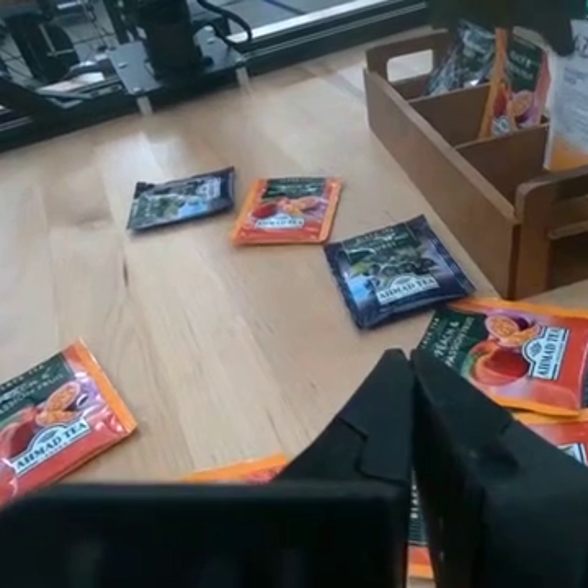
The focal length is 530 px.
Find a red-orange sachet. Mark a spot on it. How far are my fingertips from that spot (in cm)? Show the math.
Where the fingertips would meet: pixel (414, 382), depth ≈ 10.9 cm
Red-orange sachet: pixel (286, 214), depth ≈ 35.3 cm
Forward = object depth - fingertip depth = 35.3 - 10.9 = 24.4 cm
Right of the fingertips ≈ -6.1 cm
Down from the fingertips ≈ -6.9 cm
Distance = sqrt(forward^2 + right^2 + down^2) = sqrt(24.4^2 + (-6.1)^2 + (-6.9)^2) = 26.1 cm
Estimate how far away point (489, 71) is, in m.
0.365
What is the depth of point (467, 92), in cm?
36.7
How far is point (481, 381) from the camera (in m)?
0.231
